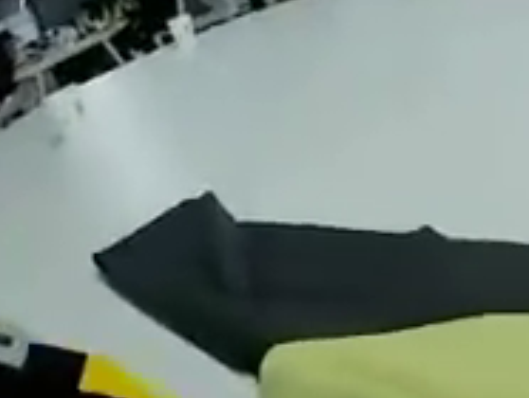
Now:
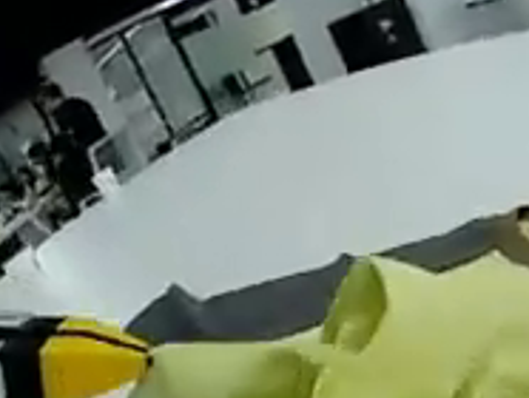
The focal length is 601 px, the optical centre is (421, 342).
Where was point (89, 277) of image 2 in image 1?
[123, 148]
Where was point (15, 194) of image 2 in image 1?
[94, 14]
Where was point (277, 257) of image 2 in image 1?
[341, 196]
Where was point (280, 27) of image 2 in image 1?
out of view
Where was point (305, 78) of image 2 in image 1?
out of view
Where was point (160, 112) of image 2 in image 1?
out of view
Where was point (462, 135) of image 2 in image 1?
out of view
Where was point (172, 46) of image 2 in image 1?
out of view
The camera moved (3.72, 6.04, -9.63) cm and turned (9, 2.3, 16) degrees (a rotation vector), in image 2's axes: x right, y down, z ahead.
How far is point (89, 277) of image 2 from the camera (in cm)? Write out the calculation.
Match in image 1: (123, 148)
Lens distortion: too large to triangulate
Depth by eye ≈ 81.8 cm
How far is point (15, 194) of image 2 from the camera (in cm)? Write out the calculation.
Match in image 1: (94, 14)
Lens distortion: too large to triangulate
Depth by eye ≈ 453.0 cm
